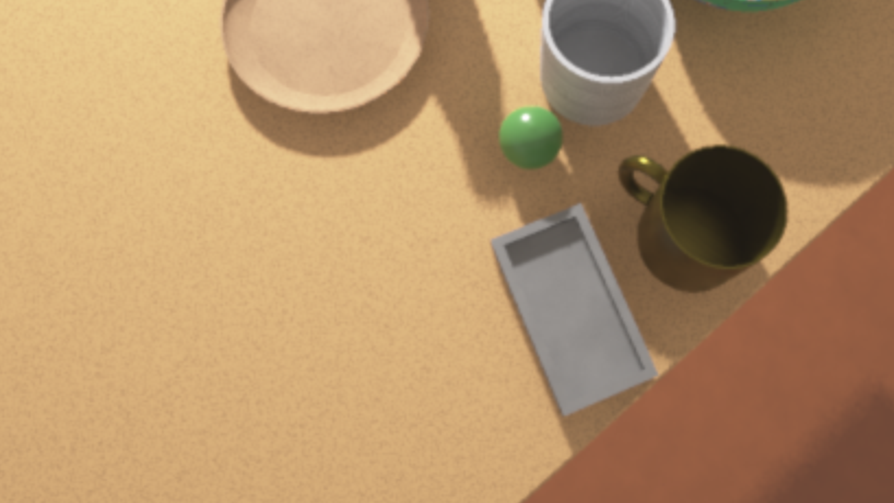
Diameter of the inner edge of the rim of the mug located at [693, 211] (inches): 2.8
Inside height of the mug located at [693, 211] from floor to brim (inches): 3.2
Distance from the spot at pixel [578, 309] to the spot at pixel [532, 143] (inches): 4.4
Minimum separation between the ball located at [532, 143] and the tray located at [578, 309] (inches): 1.2
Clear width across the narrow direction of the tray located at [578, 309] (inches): 2.0
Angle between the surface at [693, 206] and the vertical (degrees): 90
